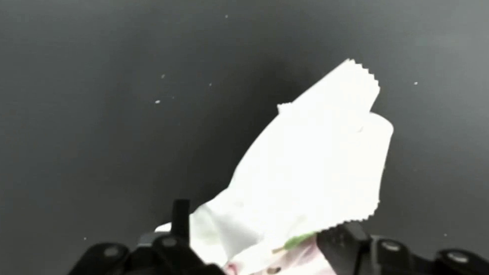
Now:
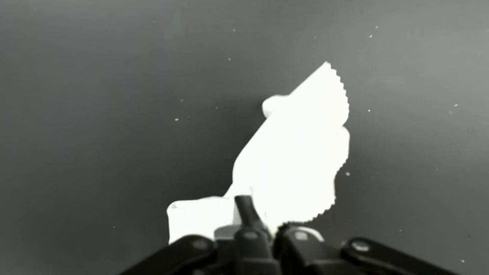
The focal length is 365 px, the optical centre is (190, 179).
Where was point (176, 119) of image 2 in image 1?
[157, 102]
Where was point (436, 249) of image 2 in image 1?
[488, 255]
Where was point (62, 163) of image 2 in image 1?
[12, 163]
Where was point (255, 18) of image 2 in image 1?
out of view
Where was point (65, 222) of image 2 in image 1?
[24, 235]
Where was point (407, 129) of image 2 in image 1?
[465, 108]
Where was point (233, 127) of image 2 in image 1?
[234, 111]
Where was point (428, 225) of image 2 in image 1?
[481, 227]
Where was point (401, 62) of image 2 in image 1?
[465, 14]
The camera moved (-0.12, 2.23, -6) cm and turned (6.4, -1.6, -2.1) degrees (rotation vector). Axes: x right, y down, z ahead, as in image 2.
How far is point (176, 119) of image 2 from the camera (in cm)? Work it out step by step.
Match in image 1: (157, 102)
Lens distortion: small
Corrected for the turn = (157, 102) rotated by (-6.4, 1.6, 2.1) degrees = (170, 143)
Disparity in y = 143 - 119 = 24 px
Pixels from centre = 143 - 179 = -36 px
Depth = (focal length × move down - pixels from centre × move ahead) / disparity = (365 × 2.23 - (-36) × (-6)) / 24 = (813.95 - 216) / 24 = 597.95 / 24 = 24.9 cm
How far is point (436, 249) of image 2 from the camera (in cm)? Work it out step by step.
Match in image 1: (488, 255)
Lens distortion: small
Corrected for the turn = (488, 255) rotated by (-6.4, 1.6, 2.1) degrees = (512, 313)
Disparity in x = 512 - 436 = 76 px
Pixels from centre = 512 - 190 = 322 px
Depth = (focal length × move right - pixels from centre × move ahead) / disparity = (365 × (-0.12) - 322 × (-6)) / 76 = (-43.8 - (-1932)) / 76 = 1888.2 / 76 = 24.8 cm
